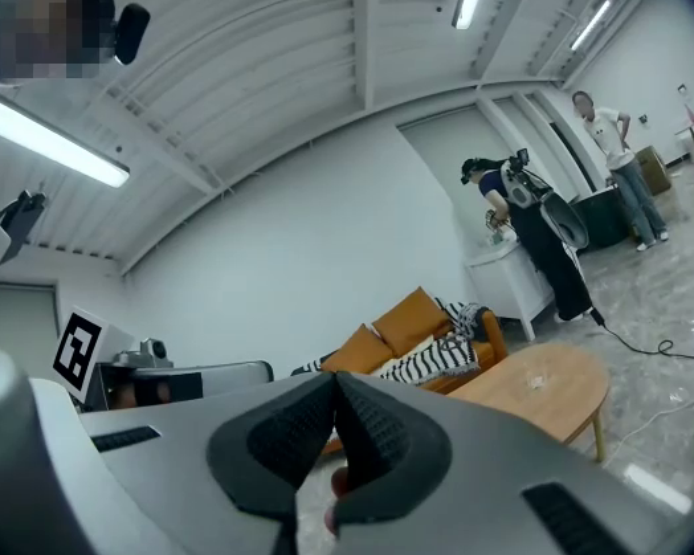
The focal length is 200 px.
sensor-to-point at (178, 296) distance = 6.4 feet
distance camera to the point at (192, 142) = 4.5 feet
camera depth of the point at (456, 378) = 3.7 feet
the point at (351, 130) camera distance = 6.8 feet
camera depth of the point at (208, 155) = 5.3 feet
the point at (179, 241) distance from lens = 6.6 feet
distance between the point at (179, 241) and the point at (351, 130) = 8.3 feet
